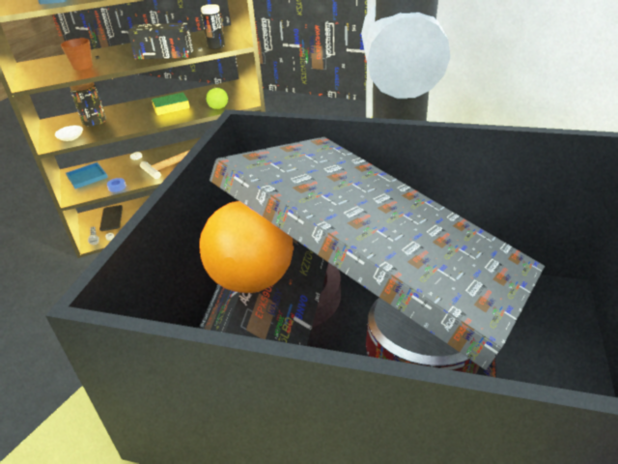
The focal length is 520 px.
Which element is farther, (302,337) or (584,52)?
(584,52)

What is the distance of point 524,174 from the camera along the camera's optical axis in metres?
0.500

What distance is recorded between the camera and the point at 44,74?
1626 mm

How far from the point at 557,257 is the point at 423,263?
0.863ft

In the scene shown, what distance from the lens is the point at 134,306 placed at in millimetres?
405

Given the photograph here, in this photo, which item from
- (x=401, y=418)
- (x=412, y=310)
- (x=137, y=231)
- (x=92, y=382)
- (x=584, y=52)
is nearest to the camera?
(x=401, y=418)

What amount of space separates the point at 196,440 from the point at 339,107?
2.555 meters

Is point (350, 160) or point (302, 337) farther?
point (350, 160)

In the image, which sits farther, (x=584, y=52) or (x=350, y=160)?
(x=584, y=52)

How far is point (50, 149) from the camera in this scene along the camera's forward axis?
1.673m

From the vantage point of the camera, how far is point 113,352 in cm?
33.1

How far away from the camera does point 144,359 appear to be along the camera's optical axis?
0.326 m

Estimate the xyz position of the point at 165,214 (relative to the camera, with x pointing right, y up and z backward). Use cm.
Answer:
(-11.9, 1.5, -43.5)

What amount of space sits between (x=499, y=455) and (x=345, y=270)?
0.460ft

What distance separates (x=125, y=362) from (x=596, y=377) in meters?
0.393

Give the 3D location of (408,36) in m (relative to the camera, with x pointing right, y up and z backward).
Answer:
(0.110, 0.216, -0.579)

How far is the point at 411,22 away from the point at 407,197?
0.232m

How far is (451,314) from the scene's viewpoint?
31.5 centimetres

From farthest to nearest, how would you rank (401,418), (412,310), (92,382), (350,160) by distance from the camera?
(350,160), (92,382), (412,310), (401,418)

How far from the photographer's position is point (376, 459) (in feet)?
1.078

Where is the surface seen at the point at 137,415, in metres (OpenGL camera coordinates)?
(-0.122, -0.131, -0.374)

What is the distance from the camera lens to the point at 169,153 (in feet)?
6.680

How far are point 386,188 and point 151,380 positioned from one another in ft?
0.795
